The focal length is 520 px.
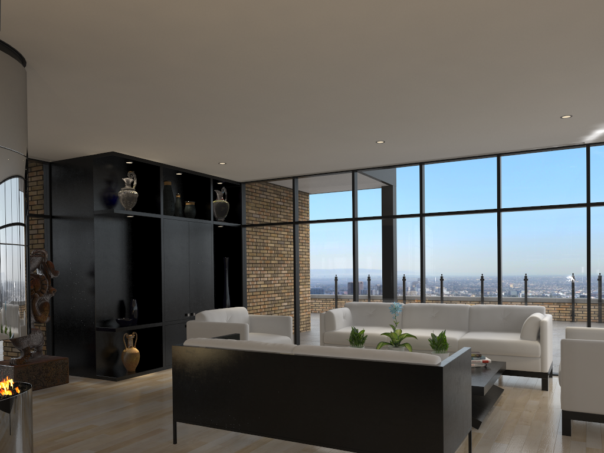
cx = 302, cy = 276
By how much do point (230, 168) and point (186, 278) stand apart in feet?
5.42

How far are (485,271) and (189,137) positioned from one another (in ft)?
13.1

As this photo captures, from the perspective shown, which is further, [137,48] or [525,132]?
[525,132]

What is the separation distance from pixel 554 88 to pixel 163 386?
191 inches

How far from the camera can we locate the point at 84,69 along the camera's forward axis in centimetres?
368

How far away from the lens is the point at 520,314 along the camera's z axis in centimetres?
613

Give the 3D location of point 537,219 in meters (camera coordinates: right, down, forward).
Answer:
(2.88, -0.70, 6.37)

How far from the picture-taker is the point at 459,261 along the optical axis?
682 cm

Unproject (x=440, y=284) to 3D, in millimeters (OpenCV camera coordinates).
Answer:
(1846, 109, 6949)

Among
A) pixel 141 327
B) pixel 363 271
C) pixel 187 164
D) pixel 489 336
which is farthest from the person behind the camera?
pixel 363 271

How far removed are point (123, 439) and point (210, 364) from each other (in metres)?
1.01

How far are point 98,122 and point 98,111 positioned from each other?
0.39m

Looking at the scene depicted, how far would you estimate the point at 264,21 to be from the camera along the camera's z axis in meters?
3.00

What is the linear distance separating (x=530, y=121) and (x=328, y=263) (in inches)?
137

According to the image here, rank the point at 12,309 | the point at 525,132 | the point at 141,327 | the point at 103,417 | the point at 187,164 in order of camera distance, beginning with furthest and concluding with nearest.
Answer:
1. the point at 187,164
2. the point at 141,327
3. the point at 525,132
4. the point at 103,417
5. the point at 12,309

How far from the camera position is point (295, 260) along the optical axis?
26.1 feet

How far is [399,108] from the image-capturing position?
15.3 ft

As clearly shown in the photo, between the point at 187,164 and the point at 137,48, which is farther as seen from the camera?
the point at 187,164

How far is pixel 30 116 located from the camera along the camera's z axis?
4762mm

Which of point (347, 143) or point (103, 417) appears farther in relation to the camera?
point (347, 143)

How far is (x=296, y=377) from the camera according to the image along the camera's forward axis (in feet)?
11.2

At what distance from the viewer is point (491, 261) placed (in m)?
6.64

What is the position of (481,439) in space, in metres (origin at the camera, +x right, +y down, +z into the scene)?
(1.36, 1.24, 3.97)
